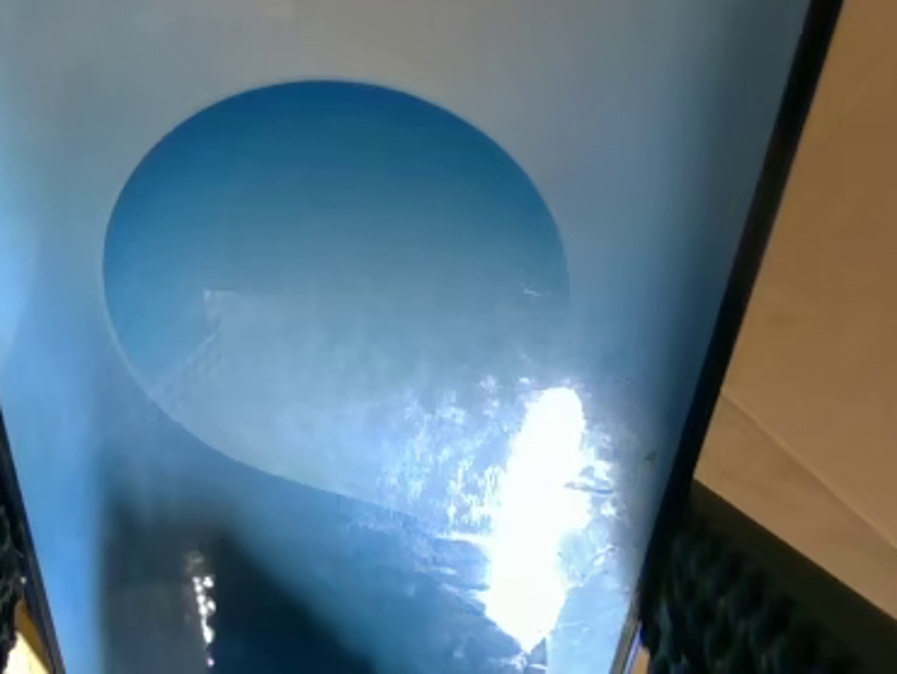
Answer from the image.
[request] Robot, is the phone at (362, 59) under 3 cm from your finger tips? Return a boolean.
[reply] false
